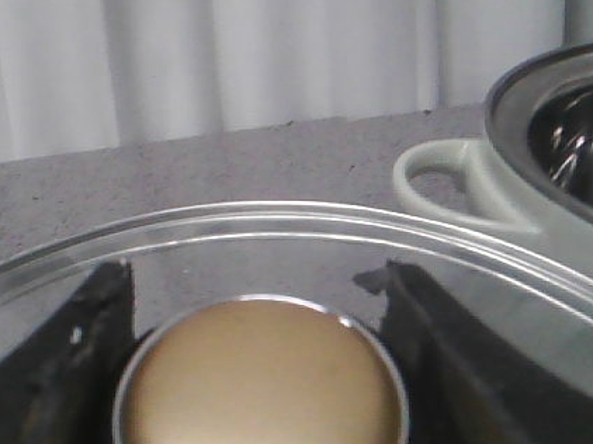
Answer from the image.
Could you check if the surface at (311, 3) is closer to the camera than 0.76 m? yes
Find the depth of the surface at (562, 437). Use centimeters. 7 cm
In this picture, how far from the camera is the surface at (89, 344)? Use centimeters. 9 cm
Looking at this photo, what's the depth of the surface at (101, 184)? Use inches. 22 in
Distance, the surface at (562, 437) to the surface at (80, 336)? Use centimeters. 5 cm
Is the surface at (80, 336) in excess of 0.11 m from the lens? no
